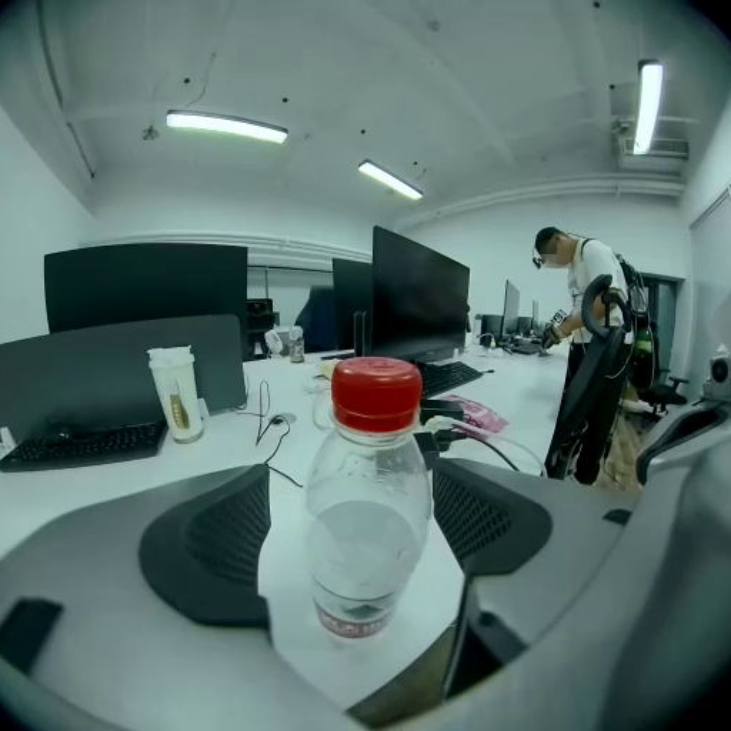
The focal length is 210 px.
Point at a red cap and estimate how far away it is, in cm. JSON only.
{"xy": [377, 394], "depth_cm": 6.6}
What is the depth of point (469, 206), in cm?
292.4
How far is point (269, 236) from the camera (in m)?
2.67
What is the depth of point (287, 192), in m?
2.75
